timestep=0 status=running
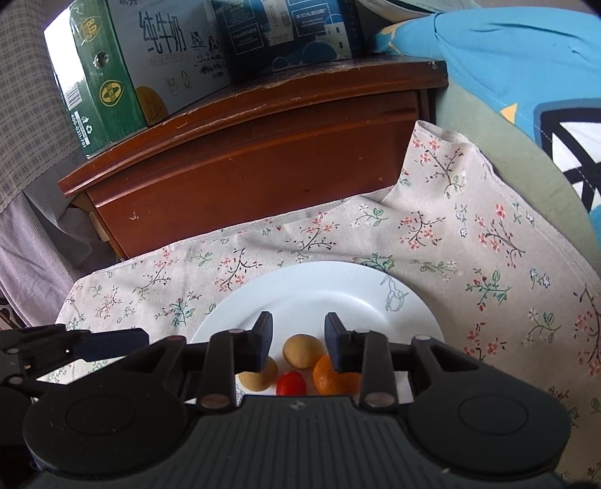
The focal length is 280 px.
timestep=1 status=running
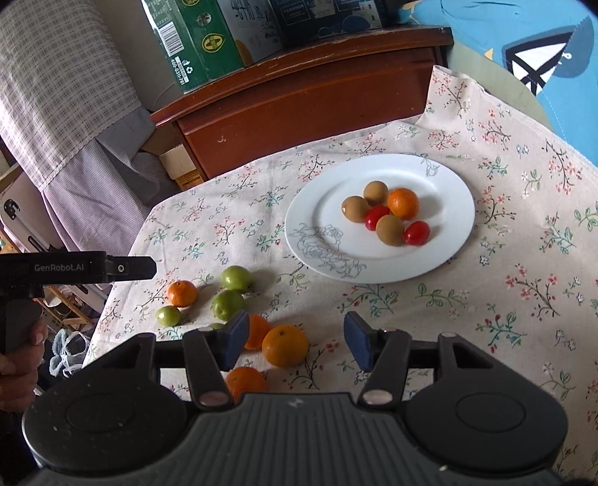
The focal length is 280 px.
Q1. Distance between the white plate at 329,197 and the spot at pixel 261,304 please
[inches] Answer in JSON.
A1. {"value_in": 6.0}

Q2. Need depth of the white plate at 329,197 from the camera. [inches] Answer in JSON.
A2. {"value_in": 13.1}

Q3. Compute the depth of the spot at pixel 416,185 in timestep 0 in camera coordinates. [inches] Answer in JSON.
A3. {"value_in": 11.1}

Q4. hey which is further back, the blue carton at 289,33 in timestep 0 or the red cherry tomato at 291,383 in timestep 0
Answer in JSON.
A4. {"value": "blue carton"}

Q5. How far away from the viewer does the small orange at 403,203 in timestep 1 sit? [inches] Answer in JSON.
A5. {"value_in": 9.9}

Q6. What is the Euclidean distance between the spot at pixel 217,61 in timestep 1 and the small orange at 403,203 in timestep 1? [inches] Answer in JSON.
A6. {"value_in": 12.8}

